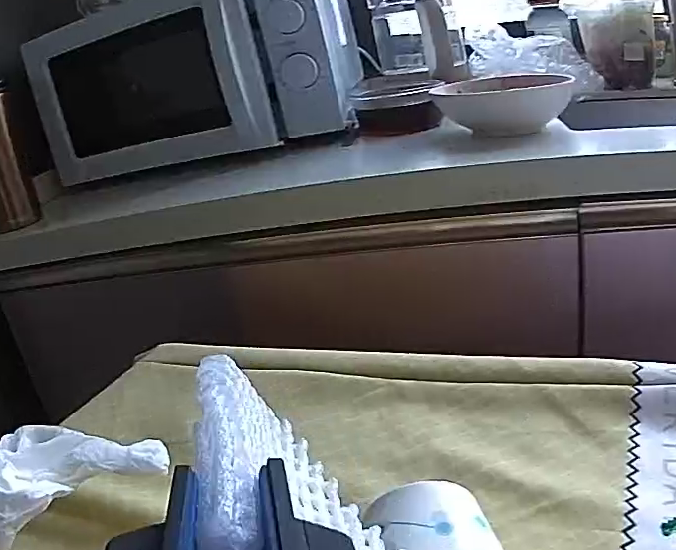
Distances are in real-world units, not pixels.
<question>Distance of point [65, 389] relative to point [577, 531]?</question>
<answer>Approx. 28.6 inches.</answer>
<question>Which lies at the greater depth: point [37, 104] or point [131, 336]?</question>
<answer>Point [37, 104].</answer>
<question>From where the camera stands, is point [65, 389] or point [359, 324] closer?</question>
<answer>Point [359, 324].</answer>
